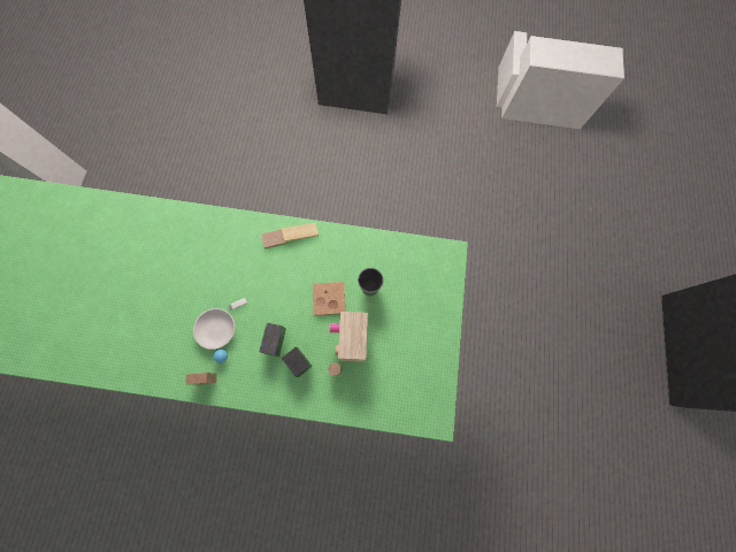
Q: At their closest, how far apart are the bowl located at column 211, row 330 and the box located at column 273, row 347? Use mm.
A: 88 mm
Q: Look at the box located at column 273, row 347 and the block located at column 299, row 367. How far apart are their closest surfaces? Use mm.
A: 18 mm
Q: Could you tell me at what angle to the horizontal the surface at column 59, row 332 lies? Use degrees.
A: 0 deg
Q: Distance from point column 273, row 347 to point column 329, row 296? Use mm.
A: 207 mm
